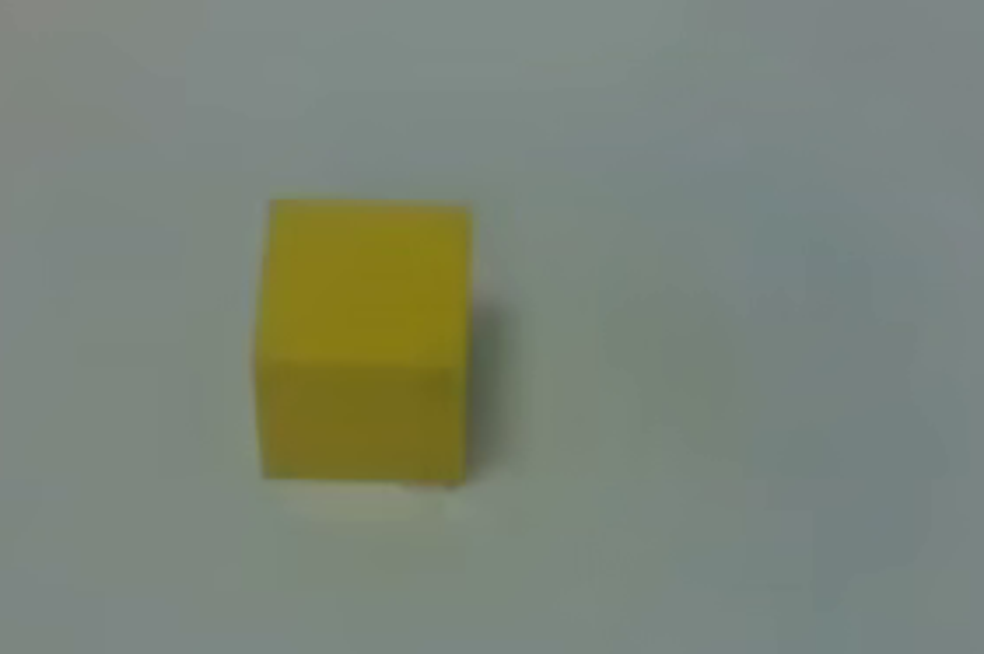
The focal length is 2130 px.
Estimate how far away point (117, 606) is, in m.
0.400
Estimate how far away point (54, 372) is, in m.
0.432
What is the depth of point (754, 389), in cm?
44.1
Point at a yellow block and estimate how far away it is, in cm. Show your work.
Position in the image: (362, 337)
Edges: (362, 201), (362, 480)
Span in the image = 480 - 201 = 279 px
Physical span ≈ 5.5 cm
Distance from the camera = focal length × physical span / span in the image = 2130 × 5.5 / 279 = 42.0 cm
